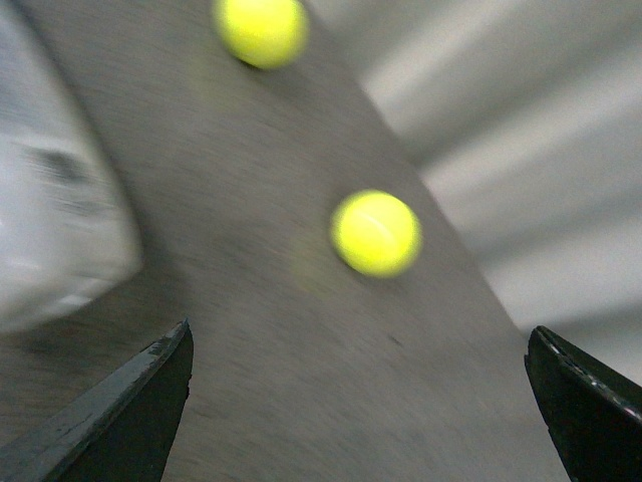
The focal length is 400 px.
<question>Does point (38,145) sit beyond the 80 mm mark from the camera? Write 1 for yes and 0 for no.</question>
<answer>1</answer>
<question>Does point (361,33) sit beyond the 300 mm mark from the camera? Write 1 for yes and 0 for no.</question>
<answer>1</answer>
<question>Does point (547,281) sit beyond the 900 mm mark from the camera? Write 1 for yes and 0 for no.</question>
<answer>0</answer>
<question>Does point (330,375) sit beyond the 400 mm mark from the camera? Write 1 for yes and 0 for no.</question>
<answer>0</answer>
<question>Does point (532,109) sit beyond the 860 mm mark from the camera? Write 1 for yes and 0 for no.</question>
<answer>0</answer>
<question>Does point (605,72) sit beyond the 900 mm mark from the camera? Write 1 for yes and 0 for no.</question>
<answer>0</answer>
